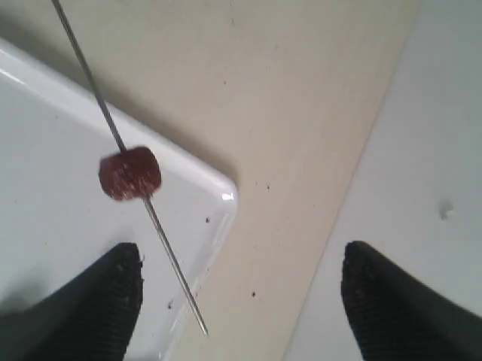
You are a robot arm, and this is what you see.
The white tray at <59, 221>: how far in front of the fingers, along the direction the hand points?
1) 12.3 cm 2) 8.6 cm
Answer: 1)
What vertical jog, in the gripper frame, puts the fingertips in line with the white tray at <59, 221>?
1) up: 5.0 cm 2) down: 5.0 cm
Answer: 2)
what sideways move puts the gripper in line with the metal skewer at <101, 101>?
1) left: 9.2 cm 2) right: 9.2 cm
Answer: 1)
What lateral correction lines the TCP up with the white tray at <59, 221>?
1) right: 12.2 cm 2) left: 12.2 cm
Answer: 2)
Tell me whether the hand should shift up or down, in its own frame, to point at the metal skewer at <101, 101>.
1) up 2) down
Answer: 1)
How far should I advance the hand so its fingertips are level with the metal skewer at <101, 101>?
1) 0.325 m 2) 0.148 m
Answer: 2)
